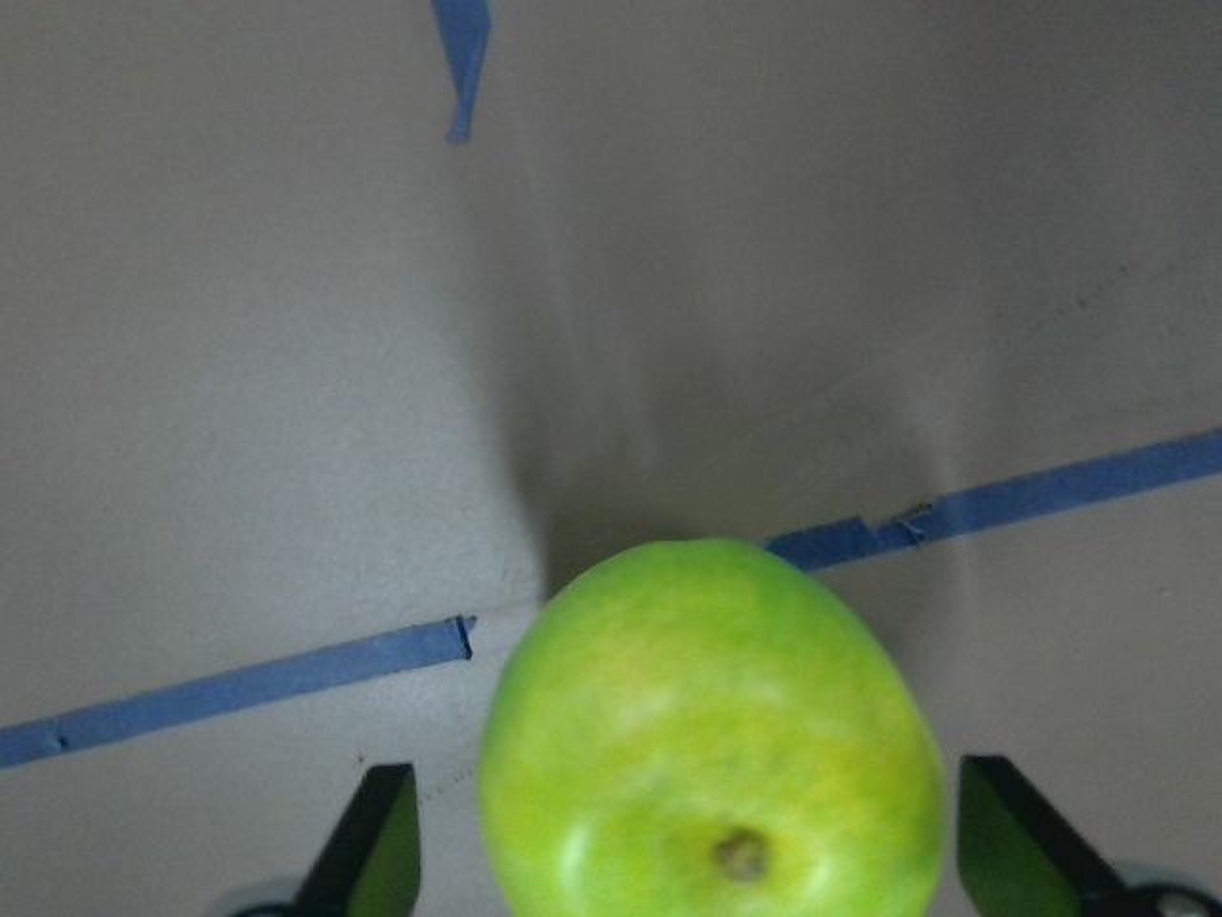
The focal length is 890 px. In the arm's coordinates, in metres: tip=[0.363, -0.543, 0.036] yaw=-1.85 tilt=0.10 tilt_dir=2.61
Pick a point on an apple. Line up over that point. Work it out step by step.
Apple: at (707, 746)
Going straight down, the gripper lands at: (680, 778)
Gap right in the picture: about 0.003 m
Gap up in the picture: about 0.019 m
Picture right, in the arm's axes = (cos(yaw), sin(yaw)) = (cos(-1.85), sin(-1.85)) = (-0.276, -0.961)
Picture up, in the arm's axes = (-sin(yaw), cos(yaw)) = (0.961, -0.276)
Move = gap right * picture right + gap up * picture up = 0.003 * (-0.276, -0.961) + 0.019 * (0.961, -0.276) = (0.017, -0.008) m
New position = tip + move = (0.363, -0.543) + (0.017, -0.008) = (0.380, -0.551) m
Length of the move = sqrt(0.017^2 + (-0.008)^2) = 0.019 m
Lined up before the move (within 0.02 m)? 0.019 < 0.02, so yes
